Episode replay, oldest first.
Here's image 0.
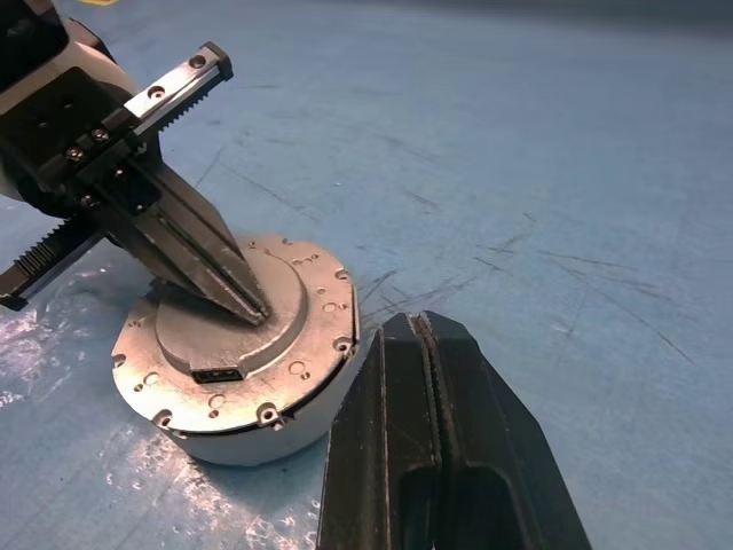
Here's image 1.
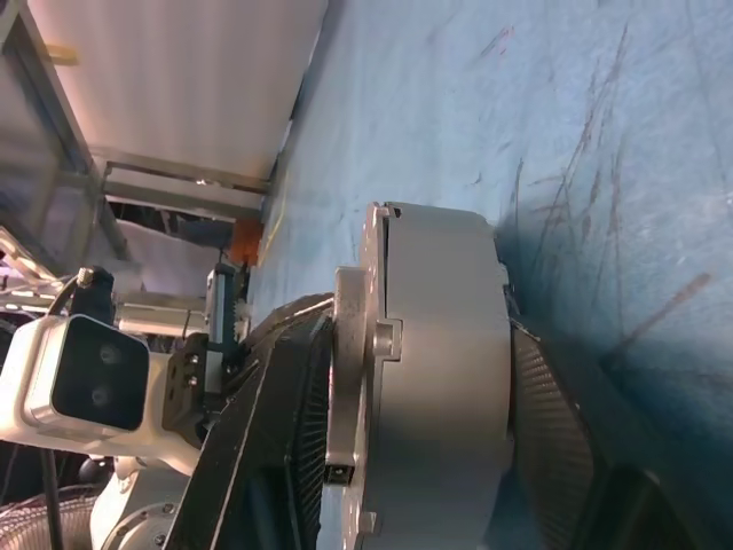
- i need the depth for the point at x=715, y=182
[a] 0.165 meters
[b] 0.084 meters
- [b] 0.084 meters
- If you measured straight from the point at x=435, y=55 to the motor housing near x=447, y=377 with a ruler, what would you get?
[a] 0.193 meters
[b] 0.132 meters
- [a] 0.193 meters
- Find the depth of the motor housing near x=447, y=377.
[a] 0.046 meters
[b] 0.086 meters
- [b] 0.086 meters
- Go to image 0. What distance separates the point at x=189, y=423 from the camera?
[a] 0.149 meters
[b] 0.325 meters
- [a] 0.149 meters
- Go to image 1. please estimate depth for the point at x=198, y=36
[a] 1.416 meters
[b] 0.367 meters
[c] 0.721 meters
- [c] 0.721 meters
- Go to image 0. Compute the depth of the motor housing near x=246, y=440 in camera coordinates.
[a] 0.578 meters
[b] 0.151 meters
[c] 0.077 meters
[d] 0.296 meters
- [b] 0.151 meters
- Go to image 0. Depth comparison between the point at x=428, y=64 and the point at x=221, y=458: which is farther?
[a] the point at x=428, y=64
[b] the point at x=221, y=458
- [a] the point at x=428, y=64
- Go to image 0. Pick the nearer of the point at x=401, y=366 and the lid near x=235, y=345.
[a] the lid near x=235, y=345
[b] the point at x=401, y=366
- [b] the point at x=401, y=366
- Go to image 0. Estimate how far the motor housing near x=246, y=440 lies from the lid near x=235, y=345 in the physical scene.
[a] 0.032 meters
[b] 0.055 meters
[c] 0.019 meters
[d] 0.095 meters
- [a] 0.032 meters
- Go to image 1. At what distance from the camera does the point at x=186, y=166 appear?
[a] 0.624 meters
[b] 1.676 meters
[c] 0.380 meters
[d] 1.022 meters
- [d] 1.022 meters
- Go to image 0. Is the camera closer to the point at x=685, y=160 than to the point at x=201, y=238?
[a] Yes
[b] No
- [b] No
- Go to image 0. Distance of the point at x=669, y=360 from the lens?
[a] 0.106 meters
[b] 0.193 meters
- [b] 0.193 meters
